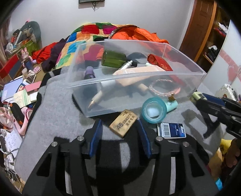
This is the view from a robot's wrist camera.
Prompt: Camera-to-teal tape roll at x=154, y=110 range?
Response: about 12.9 centimeters

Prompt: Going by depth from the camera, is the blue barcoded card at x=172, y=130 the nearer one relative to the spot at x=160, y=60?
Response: yes

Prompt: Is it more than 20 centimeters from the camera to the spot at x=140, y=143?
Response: no

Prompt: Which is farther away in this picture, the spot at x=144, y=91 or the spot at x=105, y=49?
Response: the spot at x=105, y=49

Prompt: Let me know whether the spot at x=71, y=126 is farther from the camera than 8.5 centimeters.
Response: yes

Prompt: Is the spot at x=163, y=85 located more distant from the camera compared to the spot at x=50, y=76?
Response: no

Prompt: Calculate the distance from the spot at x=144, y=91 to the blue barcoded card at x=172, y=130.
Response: about 7.6 centimeters

